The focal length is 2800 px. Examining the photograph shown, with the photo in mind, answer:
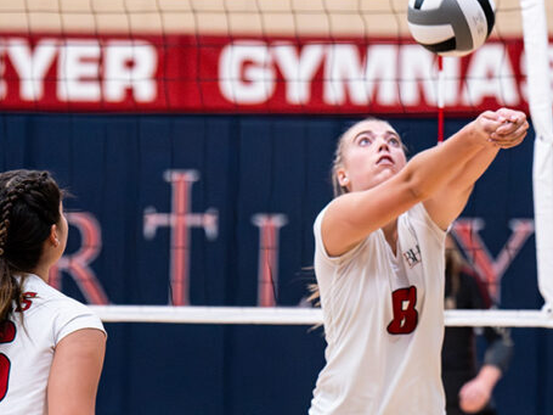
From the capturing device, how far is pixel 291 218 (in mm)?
21259

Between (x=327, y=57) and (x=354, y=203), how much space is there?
13.9 meters

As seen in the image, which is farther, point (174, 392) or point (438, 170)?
point (174, 392)

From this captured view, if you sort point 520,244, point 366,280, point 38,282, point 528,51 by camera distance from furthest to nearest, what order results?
point 520,244, point 528,51, point 366,280, point 38,282

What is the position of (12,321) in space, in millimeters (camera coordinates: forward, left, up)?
(6287, 591, -256)

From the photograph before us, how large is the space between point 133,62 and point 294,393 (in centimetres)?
305

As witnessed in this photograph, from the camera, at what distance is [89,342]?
6242 millimetres

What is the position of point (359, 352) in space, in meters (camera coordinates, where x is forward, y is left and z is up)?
(7.78, -0.23, -0.40)

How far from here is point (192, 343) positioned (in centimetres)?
2182

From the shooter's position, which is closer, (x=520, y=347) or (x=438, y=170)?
(x=438, y=170)

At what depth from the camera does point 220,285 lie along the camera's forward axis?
21495 mm

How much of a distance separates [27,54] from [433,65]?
3.20 metres

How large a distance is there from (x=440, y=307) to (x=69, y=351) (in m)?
2.02

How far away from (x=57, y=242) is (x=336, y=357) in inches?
58.2

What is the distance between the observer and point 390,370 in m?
7.77

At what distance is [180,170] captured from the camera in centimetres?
2140

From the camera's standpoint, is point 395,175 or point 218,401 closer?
point 395,175

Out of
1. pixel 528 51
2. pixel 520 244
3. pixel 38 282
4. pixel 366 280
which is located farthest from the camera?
pixel 520 244

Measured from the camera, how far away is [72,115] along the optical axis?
846 inches

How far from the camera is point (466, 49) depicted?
8940 mm

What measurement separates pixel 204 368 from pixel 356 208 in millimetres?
14460

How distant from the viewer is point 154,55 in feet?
69.9

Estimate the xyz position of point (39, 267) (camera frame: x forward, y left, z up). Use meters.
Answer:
(6.54, 0.55, -0.14)
